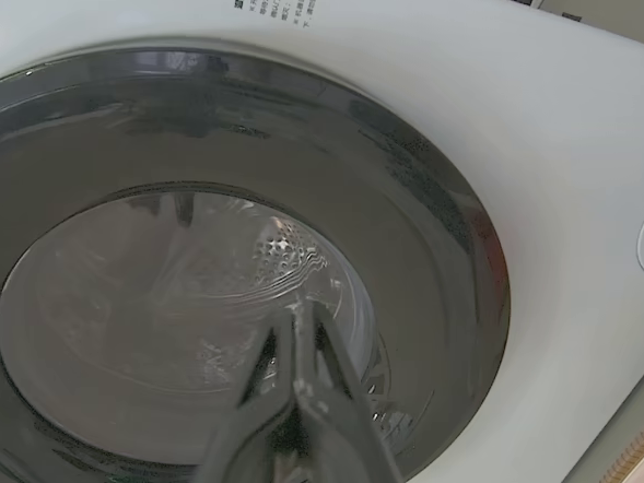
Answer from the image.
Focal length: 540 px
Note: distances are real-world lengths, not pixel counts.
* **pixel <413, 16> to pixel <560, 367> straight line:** 313 millimetres
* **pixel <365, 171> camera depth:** 286 millimetres
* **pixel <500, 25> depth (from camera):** 291 millimetres
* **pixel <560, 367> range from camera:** 449 millimetres
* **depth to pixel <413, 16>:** 287 millimetres
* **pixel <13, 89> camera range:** 252 millimetres
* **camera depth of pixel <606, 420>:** 489 millimetres
